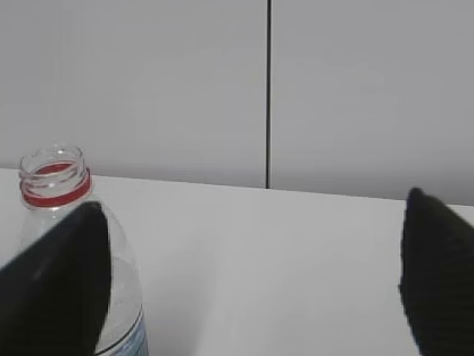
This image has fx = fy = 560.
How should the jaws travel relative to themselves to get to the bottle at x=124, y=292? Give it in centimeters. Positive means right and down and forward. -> (-6.7, 13.1, 13.0)
